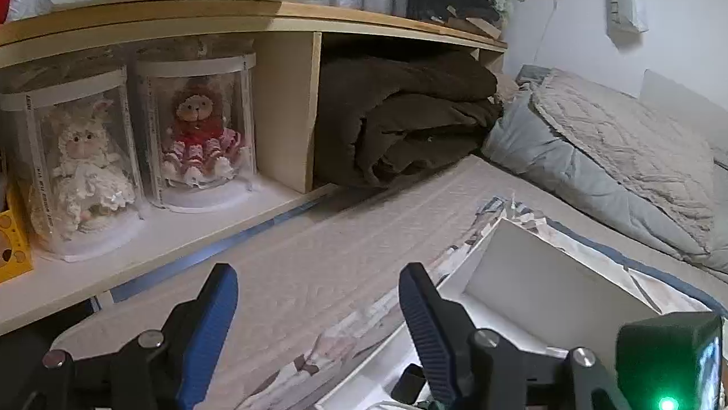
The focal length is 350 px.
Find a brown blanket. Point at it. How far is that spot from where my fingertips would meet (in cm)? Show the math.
Where the fingertips would meet: at (314, 273), depth ≈ 13.1 cm
Brown blanket: at (392, 119), depth ≈ 49.4 cm
Forward = object depth - fingertip depth = 49.4 - 13.1 = 36.3 cm
Right of the fingertips ≈ 11.3 cm
Down from the fingertips ≈ -12.6 cm
Distance = sqrt(forward^2 + right^2 + down^2) = sqrt(36.3^2 + 11.3^2 + (-12.6)^2) = 40.1 cm
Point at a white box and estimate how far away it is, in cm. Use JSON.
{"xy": [518, 285], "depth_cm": 34.4}
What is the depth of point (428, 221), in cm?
56.1
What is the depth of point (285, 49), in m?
0.471
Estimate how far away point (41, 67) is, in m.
0.289
